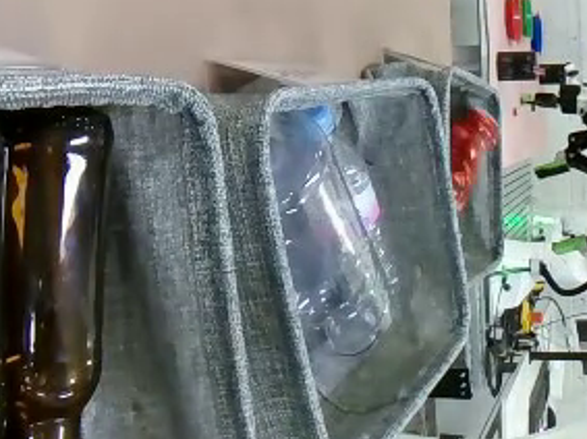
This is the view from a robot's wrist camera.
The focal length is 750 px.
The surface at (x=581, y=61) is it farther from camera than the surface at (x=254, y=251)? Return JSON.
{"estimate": true}
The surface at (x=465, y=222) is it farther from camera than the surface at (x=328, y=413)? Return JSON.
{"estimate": true}
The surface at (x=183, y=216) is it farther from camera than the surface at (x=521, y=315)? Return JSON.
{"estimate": false}
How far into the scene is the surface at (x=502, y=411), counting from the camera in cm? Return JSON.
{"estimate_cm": 204.1}
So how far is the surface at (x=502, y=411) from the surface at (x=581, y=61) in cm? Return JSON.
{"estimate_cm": 168.9}
